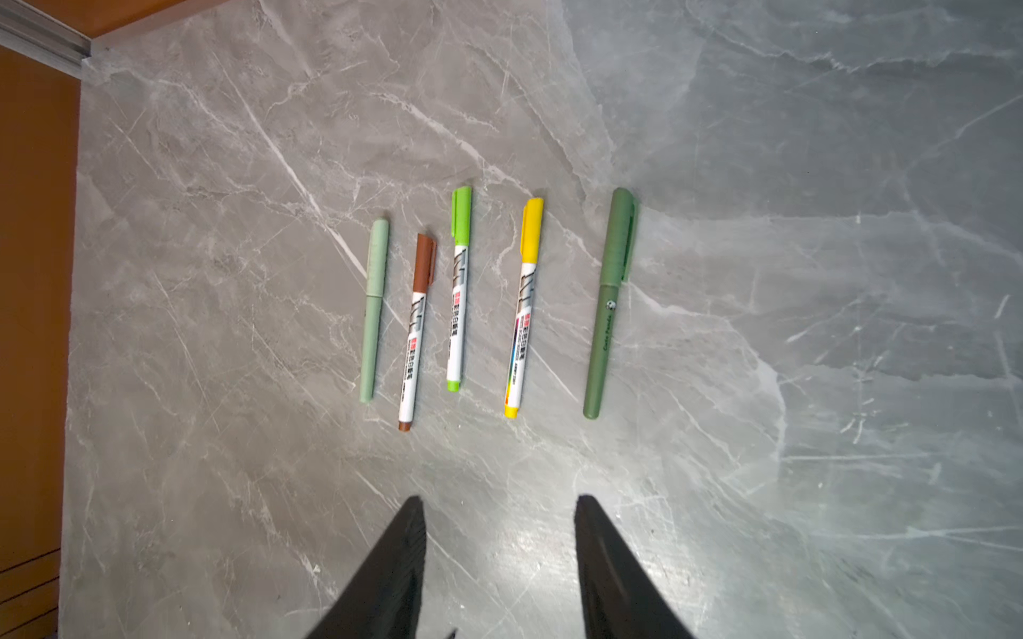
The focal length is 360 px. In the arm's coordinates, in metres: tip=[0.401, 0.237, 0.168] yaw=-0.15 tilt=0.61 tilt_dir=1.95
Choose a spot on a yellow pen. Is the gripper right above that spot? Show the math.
Yellow pen: pixel (523, 310)
Going straight down, the gripper lands at: (578, 404)
Gap right in the image ≈ -0.036 m
Gap up in the image ≈ 0.060 m
Image right, in the arm's axes = (cos(yaw), sin(yaw)) = (cos(-0.15), sin(-0.15)) = (0.989, -0.149)
Image up, in the arm's axes = (-sin(yaw), cos(yaw)) = (0.149, 0.989)
Move = gap right × image right + gap up × image up = -0.036 × (0.989, -0.149) + 0.060 × (0.149, 0.989) = (-0.027, 0.065) m
Goal = tip + move = (0.401, 0.237) + (-0.027, 0.065) = (0.374, 0.302) m
Distance to move = √((-0.027)² + 0.065²) = 0.070 m
Lined up (within 0.02 m)? 0.070 ≥ 0.02, so no
